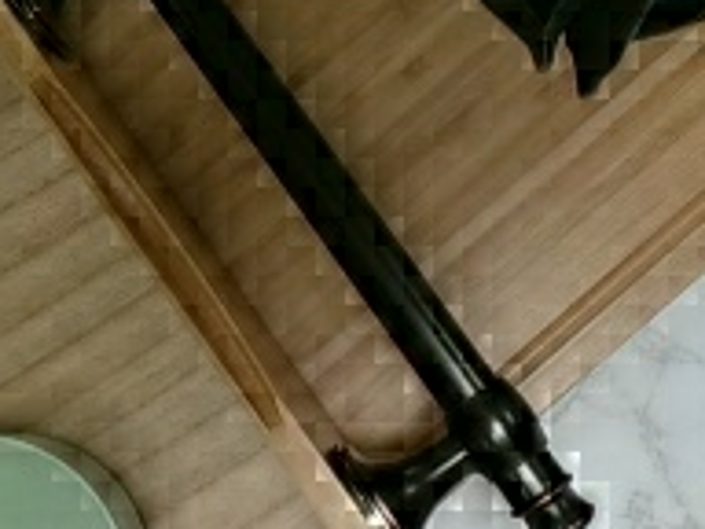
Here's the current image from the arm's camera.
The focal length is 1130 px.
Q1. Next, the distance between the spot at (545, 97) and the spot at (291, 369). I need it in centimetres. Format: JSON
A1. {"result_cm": 15.2}

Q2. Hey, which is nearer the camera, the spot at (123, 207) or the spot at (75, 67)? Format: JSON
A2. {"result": "spot at (123, 207)"}

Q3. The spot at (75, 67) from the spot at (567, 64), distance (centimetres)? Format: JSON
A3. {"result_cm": 19.8}

